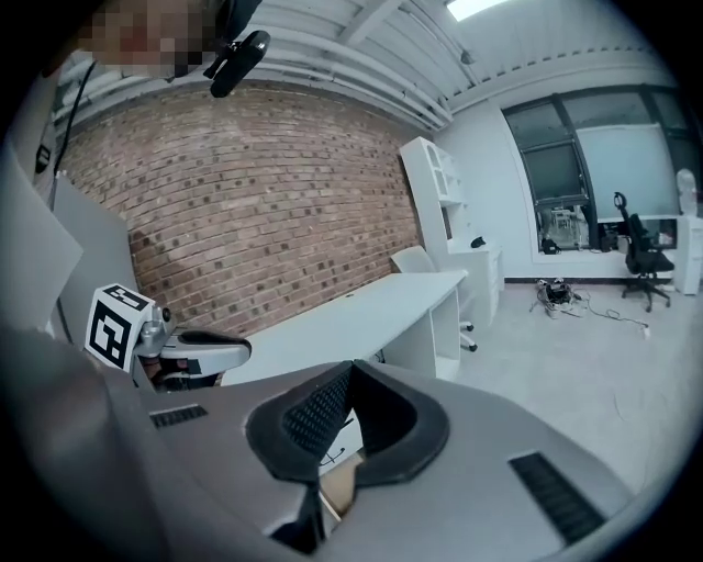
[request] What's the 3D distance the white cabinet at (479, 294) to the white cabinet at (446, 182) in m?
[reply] 1.166 m
